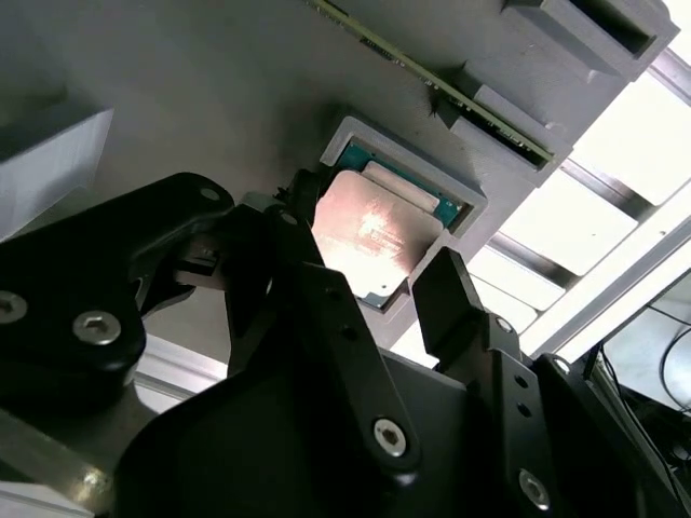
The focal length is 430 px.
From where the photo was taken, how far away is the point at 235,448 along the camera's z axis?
0.060 m

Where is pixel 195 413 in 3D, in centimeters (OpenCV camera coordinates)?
(-2.1, 2.3, 6.2)

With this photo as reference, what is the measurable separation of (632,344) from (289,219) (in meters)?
1.343

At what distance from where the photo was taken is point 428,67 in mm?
134

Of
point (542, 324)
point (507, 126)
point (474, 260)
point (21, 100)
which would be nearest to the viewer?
point (507, 126)

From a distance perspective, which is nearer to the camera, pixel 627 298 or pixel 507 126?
pixel 507 126

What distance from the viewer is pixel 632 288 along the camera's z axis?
0.189 meters

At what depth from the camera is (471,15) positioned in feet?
0.413

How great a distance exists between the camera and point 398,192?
0.144 m

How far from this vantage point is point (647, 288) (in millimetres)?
189

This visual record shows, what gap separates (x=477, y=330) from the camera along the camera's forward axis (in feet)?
0.385

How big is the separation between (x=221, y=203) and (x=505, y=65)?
0.097 metres

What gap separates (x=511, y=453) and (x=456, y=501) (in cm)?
1.3

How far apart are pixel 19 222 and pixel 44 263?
70 mm

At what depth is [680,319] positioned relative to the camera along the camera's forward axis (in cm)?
111.0

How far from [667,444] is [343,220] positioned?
196.2cm

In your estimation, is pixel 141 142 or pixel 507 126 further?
pixel 141 142

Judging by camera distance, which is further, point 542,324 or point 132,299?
point 542,324

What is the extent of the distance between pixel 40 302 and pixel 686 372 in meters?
1.588

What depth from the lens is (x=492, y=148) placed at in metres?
0.125

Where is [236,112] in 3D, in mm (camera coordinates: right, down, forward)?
(-36, -48, 143)

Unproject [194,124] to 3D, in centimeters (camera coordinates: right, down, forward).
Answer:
(-5.1, -4.5, 14.5)

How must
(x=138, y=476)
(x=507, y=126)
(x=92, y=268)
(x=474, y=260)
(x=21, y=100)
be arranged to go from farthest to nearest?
(x=474, y=260), (x=21, y=100), (x=507, y=126), (x=92, y=268), (x=138, y=476)
